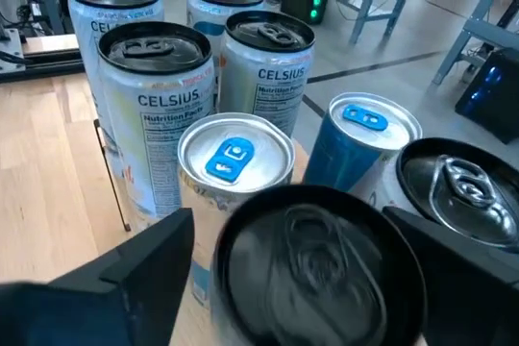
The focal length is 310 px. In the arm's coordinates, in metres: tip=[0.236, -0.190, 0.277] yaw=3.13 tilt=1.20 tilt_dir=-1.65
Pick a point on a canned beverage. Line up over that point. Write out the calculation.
Canned beverage: at (234, 149)
Spot straight below the gripper: (284, 225)
Gap right in the image ~ -0.020 m
Gap up in the image ~ 0.044 m
Image right, in the arm's axes = (cos(yaw), sin(yaw)) = (cos(3.13), sin(3.13)) = (-1.000, 0.012)
Image up, in the arm's axes = (-sin(yaw), cos(yaw)) = (-0.012, -1.000)
Move = gap right * image right + gap up * image up = -0.020 * (-1.000, 0.012) + 0.044 * (-0.012, -1.000) = (0.019, -0.044) m
Target = tip + move = (0.236, -0.190) + (0.019, -0.044) = (0.255, -0.234) m
Distance to move = sqrt(0.019**2 + (-0.044)**2) = 0.048 m
Lined up before the move (within 0.02 m)? 0.048 >= 0.02, so no
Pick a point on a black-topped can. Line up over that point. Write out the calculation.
Black-topped can: at (327, 239)
Spot straight below the gripper: (284, 225)
Gap right in the image ~ 0.008 m
Gap up in the image ~ -0.014 m
Image right, in the arm's axes = (cos(yaw), sin(yaw)) = (cos(3.13), sin(3.13)) = (-1.000, 0.012)
Image up, in the arm's axes = (-sin(yaw), cos(yaw)) = (-0.012, -1.000)
Move = gap right * image right + gap up * image up = 0.008 * (-1.000, 0.012) + (-0.014) * (-0.012, -1.000) = (-0.008, 0.014) m
Target = tip + move = (0.236, -0.190) + (-0.008, 0.014) = (0.228, -0.176) m
Distance to move = sqrt((-0.008)**2 + 0.014**2) = 0.016 m
Lined up before the move (within 0.02 m)? 0.016 < 0.02, so yes
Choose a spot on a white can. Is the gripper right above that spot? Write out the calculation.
White can: at (210, 14)
Spot straight below the gripper: (284, 225)
Gap right in the image ~ -0.044 m
Gap up in the image ~ 0.161 m
Image right, in the arm's axes = (cos(yaw), sin(yaw)) = (cos(3.13), sin(3.13)) = (-1.000, 0.012)
Image up, in the arm's axes = (-sin(yaw), cos(yaw)) = (-0.012, -1.000)
Move = gap right * image right + gap up * image up = -0.044 * (-1.000, 0.012) + 0.161 * (-0.012, -1.000) = (0.042, -0.162) m
Target = tip + move = (0.236, -0.190) + (0.042, -0.162) = (0.278, -0.352) m
Distance to move = sqrt(0.042**2 + (-0.162)**2) = 0.167 m
Lined up (within 0.02 m)? 0.167 >= 0.02, so no
